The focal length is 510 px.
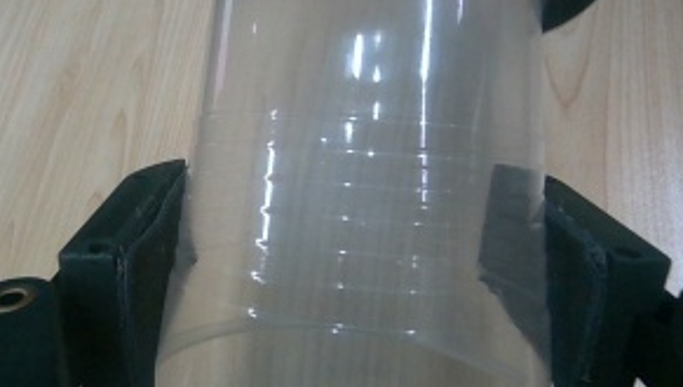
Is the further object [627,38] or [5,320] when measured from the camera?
[627,38]

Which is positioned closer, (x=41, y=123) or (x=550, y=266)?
(x=550, y=266)

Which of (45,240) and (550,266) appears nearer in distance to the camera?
(550,266)

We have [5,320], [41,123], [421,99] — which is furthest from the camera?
[41,123]

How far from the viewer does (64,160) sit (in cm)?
28.3

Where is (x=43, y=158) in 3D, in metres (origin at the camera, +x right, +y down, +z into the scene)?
(-0.180, -0.021, 0.291)

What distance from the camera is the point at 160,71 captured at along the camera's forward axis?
28.0 cm

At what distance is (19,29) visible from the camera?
14.34 inches

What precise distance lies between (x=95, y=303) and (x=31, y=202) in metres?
0.254

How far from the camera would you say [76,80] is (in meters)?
0.308

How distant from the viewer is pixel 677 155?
0.169 metres

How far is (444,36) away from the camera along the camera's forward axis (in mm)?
81

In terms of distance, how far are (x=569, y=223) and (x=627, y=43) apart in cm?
13.8

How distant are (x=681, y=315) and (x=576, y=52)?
15.0cm

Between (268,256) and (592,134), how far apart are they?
0.141 metres

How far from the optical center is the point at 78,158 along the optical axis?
27.8 cm

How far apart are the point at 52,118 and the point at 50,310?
0.938 feet

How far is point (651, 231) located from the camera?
163 mm

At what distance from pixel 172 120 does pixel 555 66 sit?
0.180 metres

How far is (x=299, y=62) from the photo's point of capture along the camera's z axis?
0.083m

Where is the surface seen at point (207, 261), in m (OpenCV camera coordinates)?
(-0.023, 0.011, 0.084)

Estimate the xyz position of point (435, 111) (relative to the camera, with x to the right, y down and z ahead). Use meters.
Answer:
(0.014, -0.013, 0.082)

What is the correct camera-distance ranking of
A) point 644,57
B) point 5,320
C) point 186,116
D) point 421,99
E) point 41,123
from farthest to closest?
1. point 41,123
2. point 186,116
3. point 644,57
4. point 421,99
5. point 5,320
